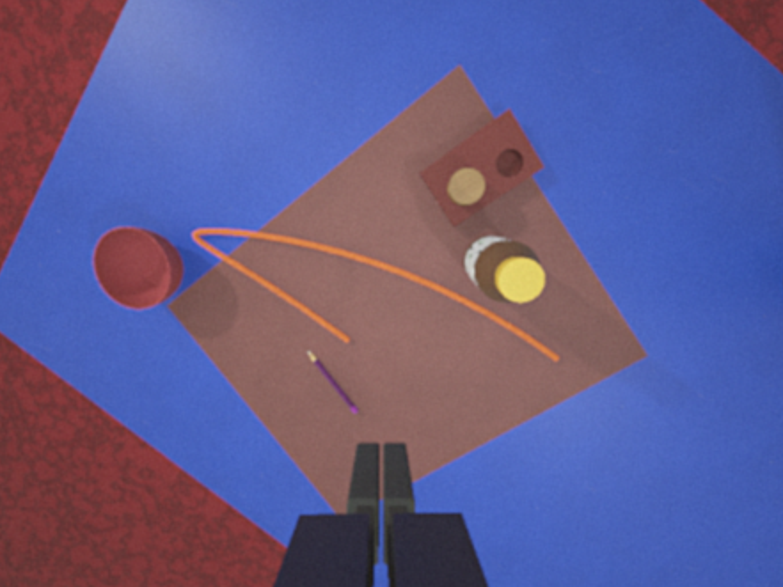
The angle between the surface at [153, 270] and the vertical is 88 deg.
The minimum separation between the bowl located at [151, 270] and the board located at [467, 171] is 27 centimeters.
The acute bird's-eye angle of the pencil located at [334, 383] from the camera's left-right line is 53 deg.
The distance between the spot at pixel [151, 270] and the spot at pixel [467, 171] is 37 centimeters.
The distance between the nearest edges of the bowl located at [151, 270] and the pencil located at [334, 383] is 16 centimeters.
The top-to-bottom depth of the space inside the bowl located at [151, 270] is 4 centimeters.
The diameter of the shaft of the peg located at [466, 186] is 3 centimeters.
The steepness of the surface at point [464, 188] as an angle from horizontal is 0 deg.
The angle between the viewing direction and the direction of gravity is 13 deg.
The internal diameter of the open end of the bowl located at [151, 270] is 8 centimeters.
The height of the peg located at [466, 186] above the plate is 2 centimeters.
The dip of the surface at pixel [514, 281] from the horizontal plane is 0 deg.
